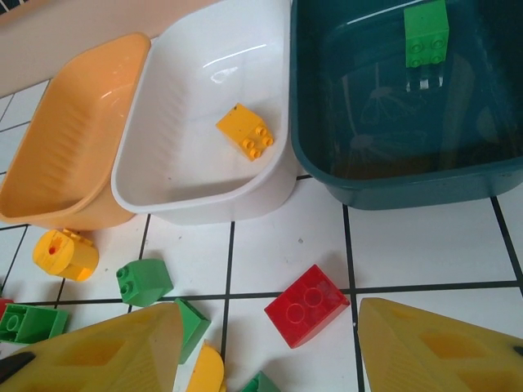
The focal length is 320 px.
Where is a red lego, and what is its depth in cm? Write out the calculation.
Pixel: (304, 309)
Edges: (279, 331), (333, 283)
Size in pixels = sqrt((333 - 279)**2 + (331 - 283)**2) = 72 px
Actual size ~ 4.7 cm
Distance = focal length * actual size / size in pixels = 320 * 4.7 / 72 = 20.9 cm
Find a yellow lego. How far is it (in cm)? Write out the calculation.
Pixel: (243, 126)
Edges: (228, 112), (265, 148)
Size in pixels = sqrt((265 - 228)**2 + (148 - 112)**2) = 52 px
Actual size ~ 4.9 cm
Distance = focal length * actual size / size in pixels = 320 * 4.9 / 52 = 30.2 cm
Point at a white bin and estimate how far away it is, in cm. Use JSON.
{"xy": [178, 171], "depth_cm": 34.2}
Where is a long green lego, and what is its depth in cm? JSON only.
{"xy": [426, 20], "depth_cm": 26.4}
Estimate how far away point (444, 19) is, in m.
0.26
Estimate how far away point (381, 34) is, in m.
0.32
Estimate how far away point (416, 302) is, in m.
0.21
